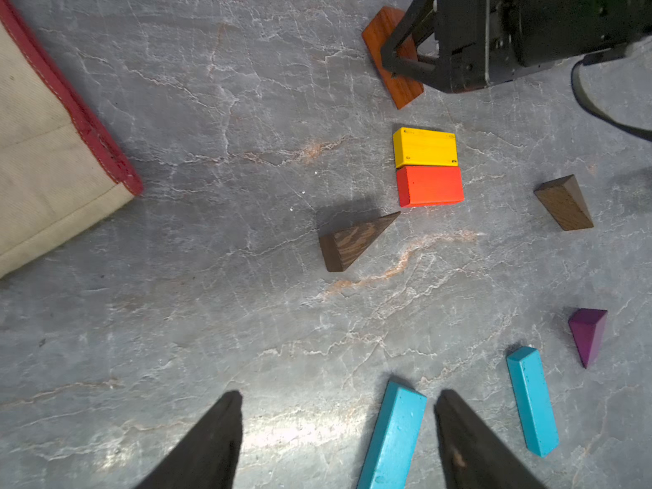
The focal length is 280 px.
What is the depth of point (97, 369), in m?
0.16
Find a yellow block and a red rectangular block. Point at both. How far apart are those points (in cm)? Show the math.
Yellow block: pixel (420, 147), depth ≈ 24.0 cm
Red rectangular block: pixel (429, 185), depth ≈ 24.0 cm
Gap across the image ≈ 3.1 cm
Depth gap = 24.0 - 24.0 = 0.0 cm
Total distance = √(gap across the image² + depth gap²) = √(3.1² + 0.0²) = 3.1 cm
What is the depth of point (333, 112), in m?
0.23
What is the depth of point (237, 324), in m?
0.19
